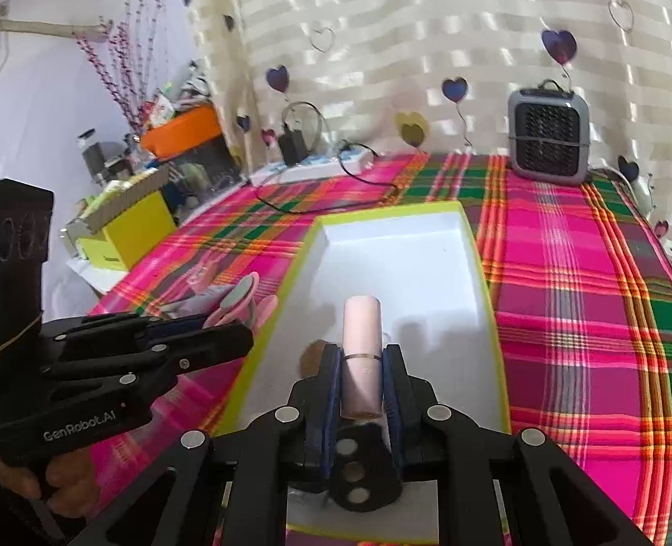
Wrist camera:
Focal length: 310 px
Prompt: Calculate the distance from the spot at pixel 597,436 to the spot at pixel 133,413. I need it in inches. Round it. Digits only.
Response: 9

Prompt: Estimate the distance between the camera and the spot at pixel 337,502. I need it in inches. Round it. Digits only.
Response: 5

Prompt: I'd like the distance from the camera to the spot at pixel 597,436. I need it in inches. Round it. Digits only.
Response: 4

